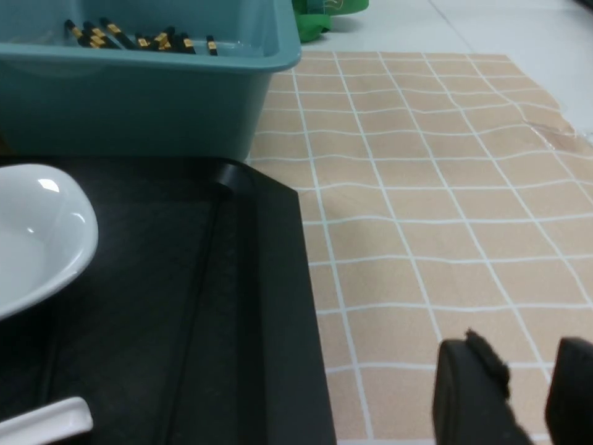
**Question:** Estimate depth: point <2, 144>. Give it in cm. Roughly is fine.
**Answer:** 43cm

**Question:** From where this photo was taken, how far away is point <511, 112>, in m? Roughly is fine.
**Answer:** 0.52m

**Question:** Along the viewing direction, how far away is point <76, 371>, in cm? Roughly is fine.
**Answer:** 27cm

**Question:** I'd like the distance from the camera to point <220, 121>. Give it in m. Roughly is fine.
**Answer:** 0.39m

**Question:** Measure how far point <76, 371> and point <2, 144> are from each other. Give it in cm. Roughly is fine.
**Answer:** 24cm

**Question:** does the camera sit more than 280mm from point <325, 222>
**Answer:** Yes

